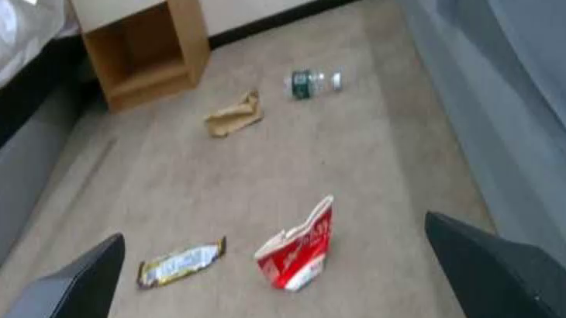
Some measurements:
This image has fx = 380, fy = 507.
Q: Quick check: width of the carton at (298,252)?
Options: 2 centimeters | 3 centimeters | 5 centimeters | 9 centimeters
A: 9 centimeters
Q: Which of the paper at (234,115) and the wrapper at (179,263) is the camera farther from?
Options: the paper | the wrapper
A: the paper
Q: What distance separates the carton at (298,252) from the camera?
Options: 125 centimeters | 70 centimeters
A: 70 centimeters
